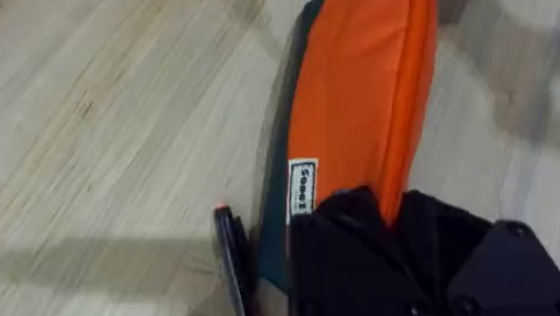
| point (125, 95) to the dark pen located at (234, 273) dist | 13 cm. |
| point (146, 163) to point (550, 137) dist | 32 cm. |
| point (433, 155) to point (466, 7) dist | 15 cm. |
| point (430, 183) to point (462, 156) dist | 4 cm. |
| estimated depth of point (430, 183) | 31 cm. |
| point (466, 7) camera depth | 37 cm. |
